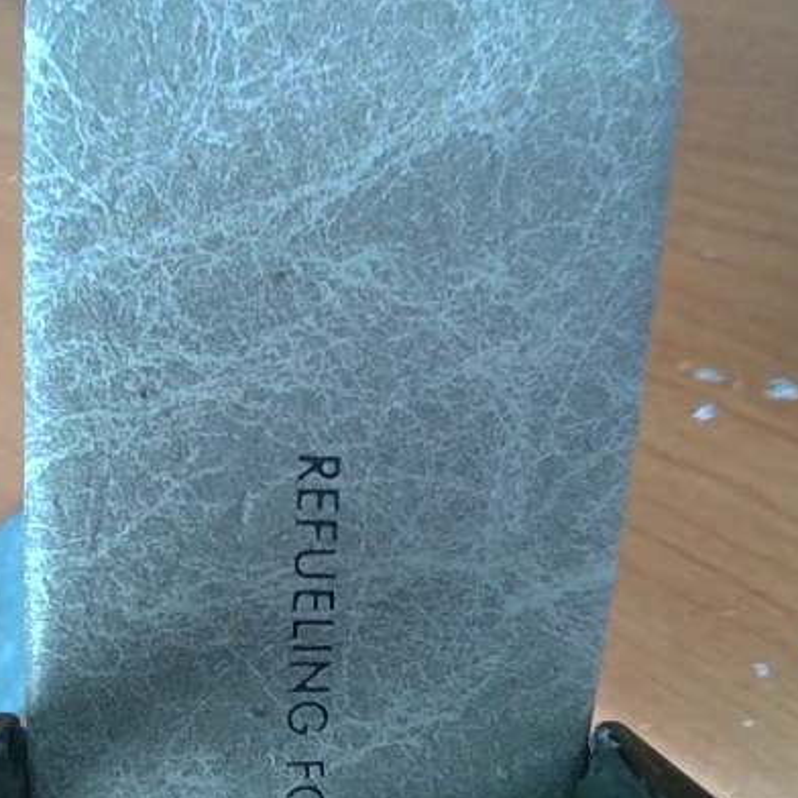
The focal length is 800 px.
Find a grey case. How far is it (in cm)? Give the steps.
Pixel: (345, 233)
Opposite edges: (27, 482), (628, 482)
Apparent span = 628 - 27 = 601 px
Real span ~ 6.0 cm
Depth = focal length * real span / apparent span = 800 * 6.0 / 601 = 8.0 cm
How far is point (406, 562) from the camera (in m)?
0.081
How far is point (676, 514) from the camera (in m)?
0.192
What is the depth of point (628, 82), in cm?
7.2
